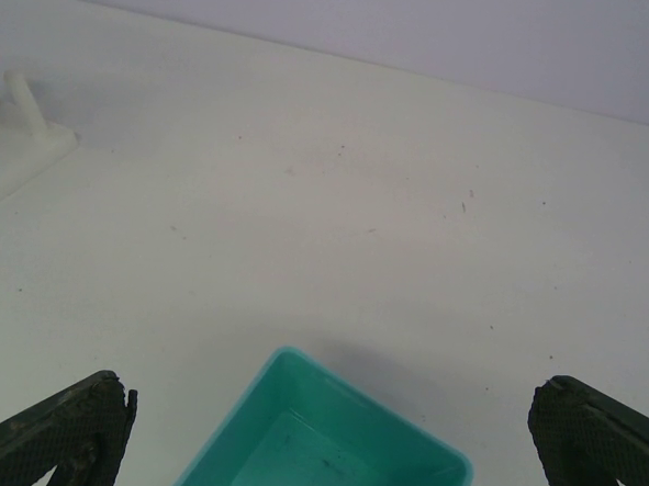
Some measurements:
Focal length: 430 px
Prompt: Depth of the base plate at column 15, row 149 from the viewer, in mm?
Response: 385 millimetres

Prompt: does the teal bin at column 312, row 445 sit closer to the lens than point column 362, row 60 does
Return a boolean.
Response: true

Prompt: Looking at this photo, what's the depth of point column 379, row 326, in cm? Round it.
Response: 32 centimetres

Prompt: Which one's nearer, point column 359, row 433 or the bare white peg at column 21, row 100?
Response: point column 359, row 433

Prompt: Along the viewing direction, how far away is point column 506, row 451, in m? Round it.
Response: 0.27 metres

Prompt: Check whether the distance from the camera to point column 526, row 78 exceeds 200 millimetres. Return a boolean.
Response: true

